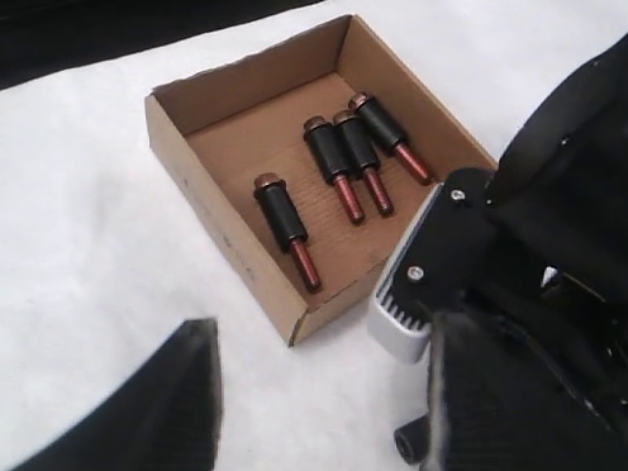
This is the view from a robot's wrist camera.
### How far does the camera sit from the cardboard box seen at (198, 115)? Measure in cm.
37.2 cm

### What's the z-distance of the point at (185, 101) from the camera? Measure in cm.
35.4 cm

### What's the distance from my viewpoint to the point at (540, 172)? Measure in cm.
15.9 cm

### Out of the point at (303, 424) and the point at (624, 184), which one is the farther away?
The point at (303, 424)

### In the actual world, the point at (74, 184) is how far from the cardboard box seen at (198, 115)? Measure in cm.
8.0 cm

